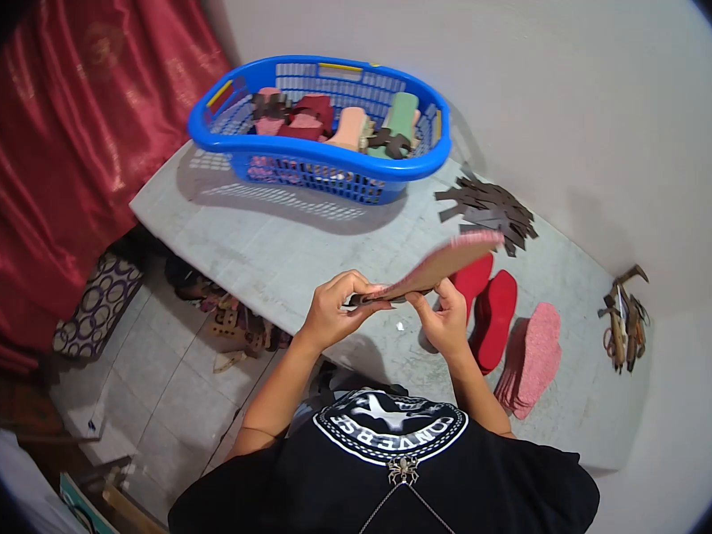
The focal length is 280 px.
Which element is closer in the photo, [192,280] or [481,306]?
[481,306]

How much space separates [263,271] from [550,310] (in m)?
0.68

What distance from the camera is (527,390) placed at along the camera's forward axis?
1.491 feet

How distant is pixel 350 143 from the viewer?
585mm

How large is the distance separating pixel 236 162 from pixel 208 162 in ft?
0.35

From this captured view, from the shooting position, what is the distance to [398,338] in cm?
56.1

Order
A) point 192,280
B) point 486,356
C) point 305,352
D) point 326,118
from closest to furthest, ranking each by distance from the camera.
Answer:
point 305,352 → point 486,356 → point 326,118 → point 192,280

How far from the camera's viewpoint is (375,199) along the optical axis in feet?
2.06

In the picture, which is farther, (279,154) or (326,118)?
(326,118)

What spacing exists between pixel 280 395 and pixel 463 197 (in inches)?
26.38

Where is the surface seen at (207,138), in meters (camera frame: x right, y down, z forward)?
(-0.323, -0.277, 0.483)

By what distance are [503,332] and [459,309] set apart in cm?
29.9

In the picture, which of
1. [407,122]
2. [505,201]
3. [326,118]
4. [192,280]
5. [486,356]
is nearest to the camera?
[486,356]

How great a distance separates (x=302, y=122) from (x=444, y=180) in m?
0.43

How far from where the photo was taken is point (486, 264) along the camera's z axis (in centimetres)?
58.5

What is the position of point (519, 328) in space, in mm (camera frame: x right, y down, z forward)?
(404, 155, 582)

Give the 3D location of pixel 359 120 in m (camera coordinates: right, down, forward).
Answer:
(0.008, -0.374, 0.630)

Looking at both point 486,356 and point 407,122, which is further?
point 407,122

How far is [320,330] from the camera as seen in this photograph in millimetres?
301

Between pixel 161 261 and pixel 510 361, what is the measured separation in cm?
153.8

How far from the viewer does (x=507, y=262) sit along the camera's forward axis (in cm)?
66.6

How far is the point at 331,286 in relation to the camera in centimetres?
28.5

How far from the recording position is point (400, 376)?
1.729 feet
